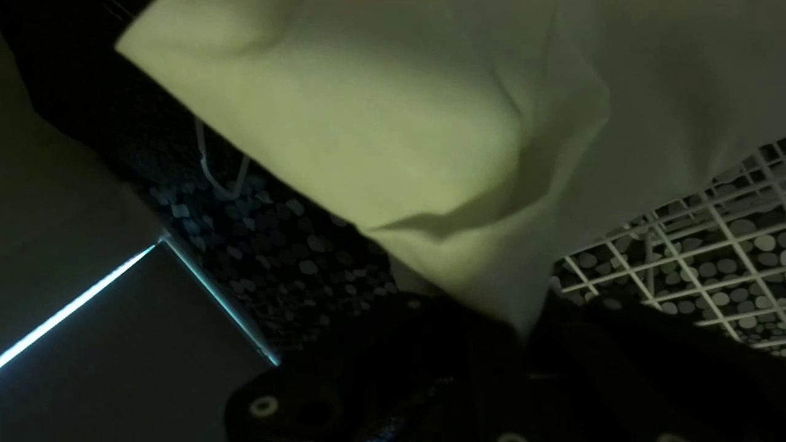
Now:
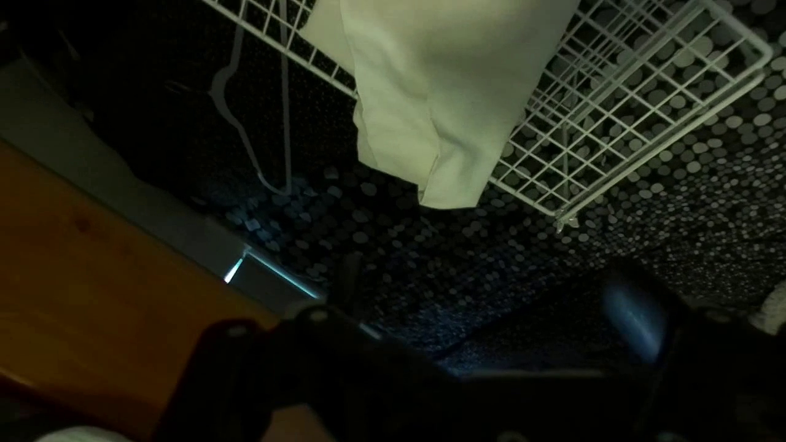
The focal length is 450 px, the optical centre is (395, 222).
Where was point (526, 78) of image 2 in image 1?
moved
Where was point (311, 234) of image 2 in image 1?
[249, 244]
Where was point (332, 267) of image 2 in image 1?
[263, 288]
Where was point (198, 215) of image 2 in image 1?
[114, 179]
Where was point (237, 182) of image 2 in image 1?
[171, 160]
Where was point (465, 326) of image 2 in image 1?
hidden
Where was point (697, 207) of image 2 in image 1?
hidden
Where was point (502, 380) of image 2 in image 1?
on the gripper
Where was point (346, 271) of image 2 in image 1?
on the gripper
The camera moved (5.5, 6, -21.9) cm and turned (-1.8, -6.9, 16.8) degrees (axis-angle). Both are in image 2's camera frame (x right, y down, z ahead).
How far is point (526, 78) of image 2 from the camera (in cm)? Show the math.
Match in image 1: it moved, so can't triangulate
Depth ≈ 39.9 cm
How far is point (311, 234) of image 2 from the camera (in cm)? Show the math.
Match in image 1: (249, 244)
Lens distortion: small
With the camera's turn undone = (249, 244) rotated by (1.8, 6.9, -16.8) degrees = (316, 262)
Parallax in y = 262 − 234 = 28 px
Pixels from centre = 262 − 222 = 40 px
Depth = (focal length × move down − pixels from centre × move ahead) / parallax = (450 × 6 − 40 × (-21.9)) / 28 = (2700 − (-876)) / 28 = 3576 / 28 = 127.7 cm
